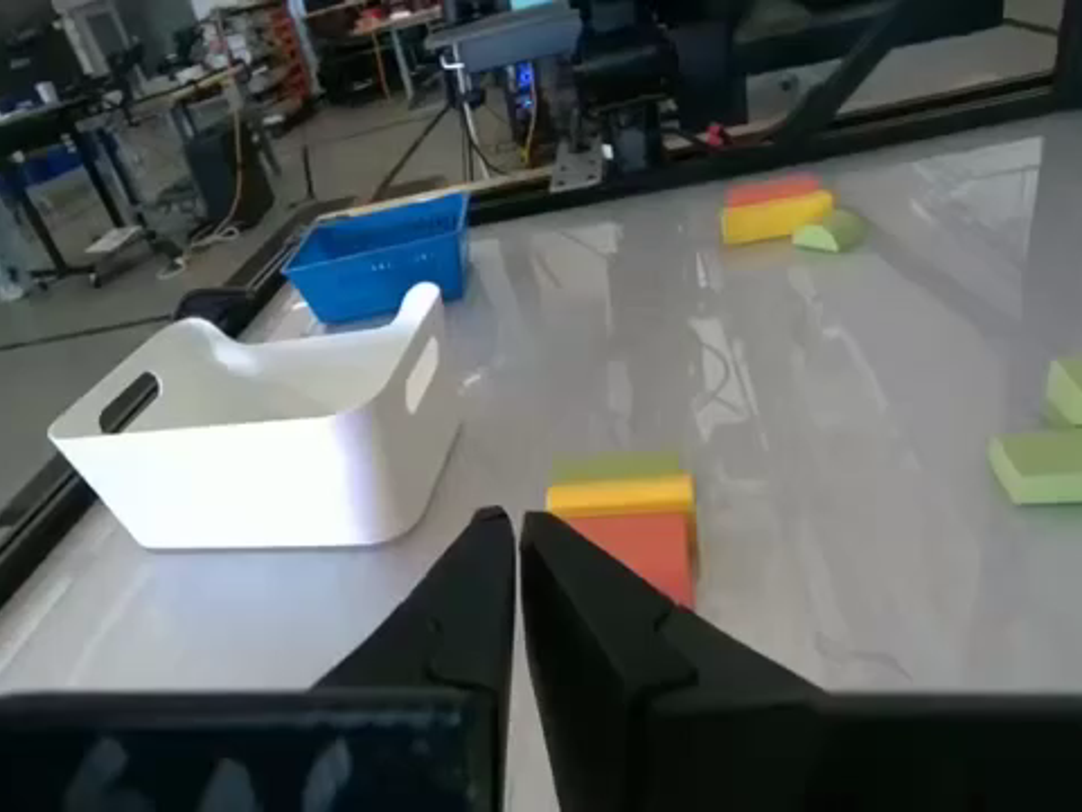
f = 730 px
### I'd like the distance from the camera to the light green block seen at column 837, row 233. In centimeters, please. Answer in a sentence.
The depth of the light green block seen at column 837, row 233 is 45cm.

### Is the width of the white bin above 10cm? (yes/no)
yes

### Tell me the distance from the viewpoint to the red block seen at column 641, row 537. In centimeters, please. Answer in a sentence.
In camera coordinates, the red block seen at column 641, row 537 has a depth of 27cm.

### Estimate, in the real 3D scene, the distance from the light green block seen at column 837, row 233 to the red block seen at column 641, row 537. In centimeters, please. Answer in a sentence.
Measured in 3D, the distance from the light green block seen at column 837, row 233 to the red block seen at column 641, row 537 is 29cm.

